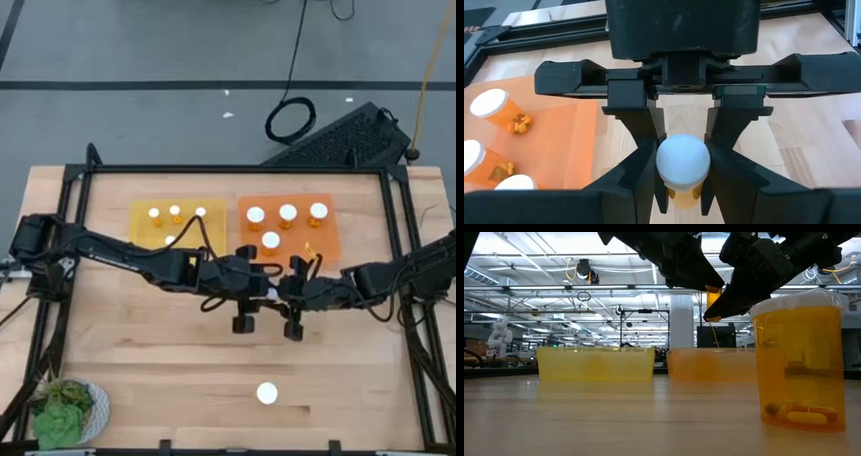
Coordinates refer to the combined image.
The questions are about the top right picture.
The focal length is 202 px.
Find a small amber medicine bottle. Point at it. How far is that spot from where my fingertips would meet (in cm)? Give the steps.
Where the fingertips would meet: pixel (682, 148), depth ≈ 11.0 cm
Small amber medicine bottle: pixel (682, 163), depth ≈ 9.3 cm
Forward = object depth - fingertip depth = 9.3 - 11.0 = -1.7 cm
Right of the fingertips ≈ -0.2 cm
Down from the fingertips ≈ 0.4 cm
Distance = sqrt(forward^2 + right^2 + down^2) = sqrt((-1.7)^2 + (-0.2)^2 + 0.4^2) = 1.8 cm
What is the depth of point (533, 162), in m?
0.285
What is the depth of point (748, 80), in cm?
11.3
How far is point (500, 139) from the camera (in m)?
0.312
